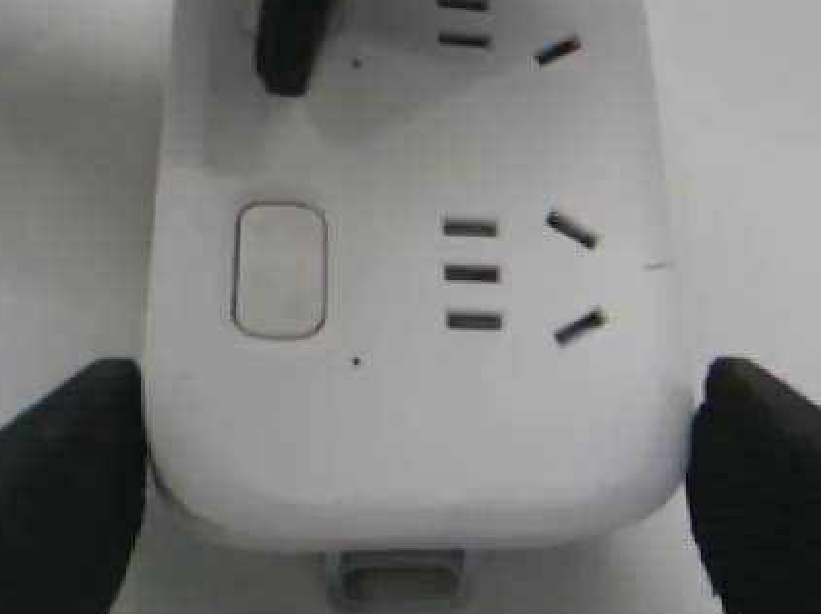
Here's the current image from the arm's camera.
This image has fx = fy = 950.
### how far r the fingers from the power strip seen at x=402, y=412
1.2 cm

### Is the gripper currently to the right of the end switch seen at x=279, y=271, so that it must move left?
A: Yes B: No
A

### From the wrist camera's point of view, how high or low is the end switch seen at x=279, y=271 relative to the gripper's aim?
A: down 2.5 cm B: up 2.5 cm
B

